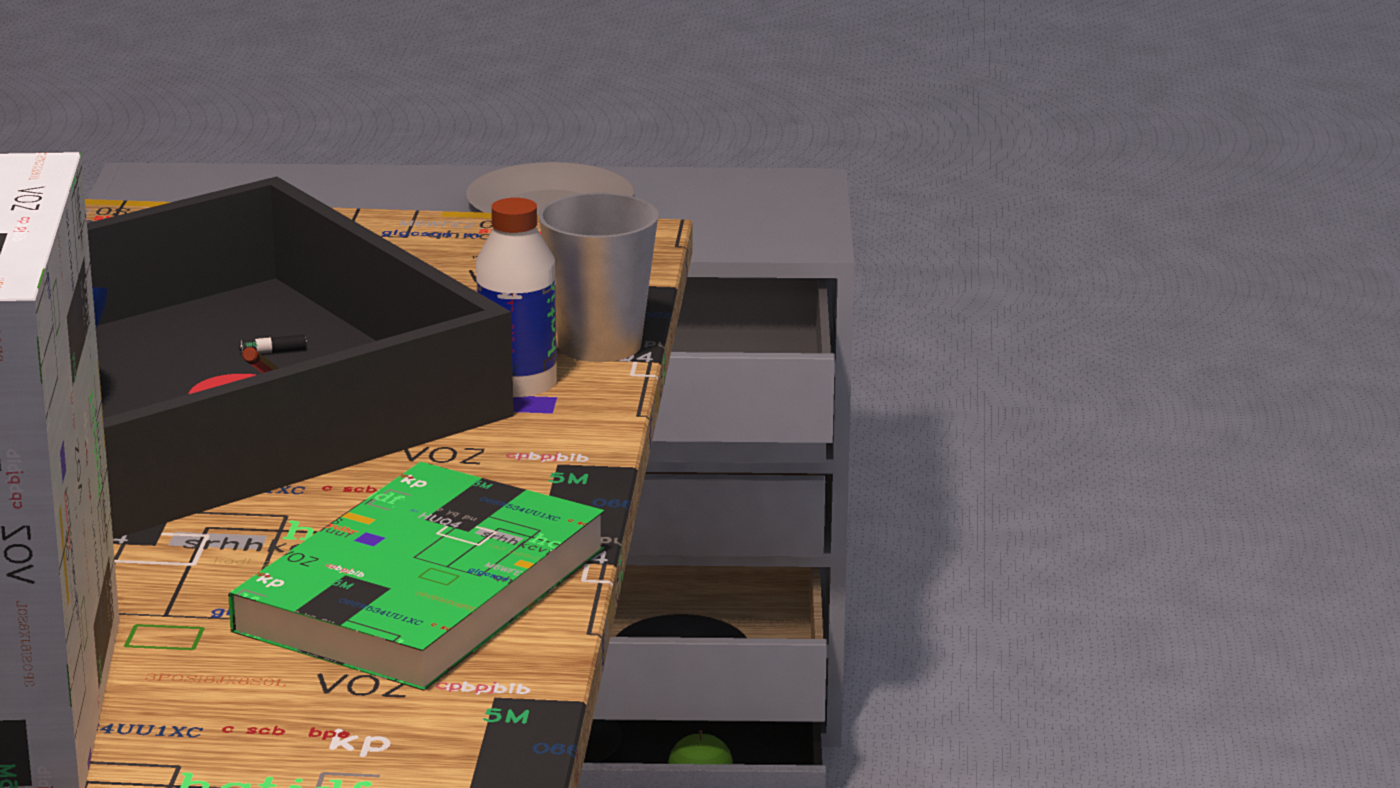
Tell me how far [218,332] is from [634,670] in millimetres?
1011

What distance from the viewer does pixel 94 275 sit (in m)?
2.215

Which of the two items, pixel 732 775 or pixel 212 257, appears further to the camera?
pixel 732 775

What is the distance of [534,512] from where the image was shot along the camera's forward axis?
192.5cm

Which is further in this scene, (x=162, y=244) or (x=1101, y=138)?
(x=1101, y=138)

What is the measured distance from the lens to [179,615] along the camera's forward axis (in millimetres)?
1863

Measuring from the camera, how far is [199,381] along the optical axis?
84.56 inches

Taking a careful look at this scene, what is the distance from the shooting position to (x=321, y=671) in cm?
180.5

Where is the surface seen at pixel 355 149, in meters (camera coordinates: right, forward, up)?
(-0.531, 4.949, 0.377)

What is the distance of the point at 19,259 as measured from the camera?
159.7 cm

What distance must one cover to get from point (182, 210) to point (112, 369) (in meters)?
0.139

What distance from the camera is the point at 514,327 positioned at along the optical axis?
2.113m

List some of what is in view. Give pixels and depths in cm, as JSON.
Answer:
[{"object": "cup", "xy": [600, 272], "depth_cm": 214.8}, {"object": "battery", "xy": [275, 344], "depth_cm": 218.4}]

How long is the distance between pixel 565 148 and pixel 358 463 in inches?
115.92

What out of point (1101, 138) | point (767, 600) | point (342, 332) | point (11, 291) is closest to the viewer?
point (11, 291)

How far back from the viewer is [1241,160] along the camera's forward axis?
492.2cm

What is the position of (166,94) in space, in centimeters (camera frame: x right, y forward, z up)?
(-85.9, 517.1, 48.2)

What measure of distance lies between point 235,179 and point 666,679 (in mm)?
696
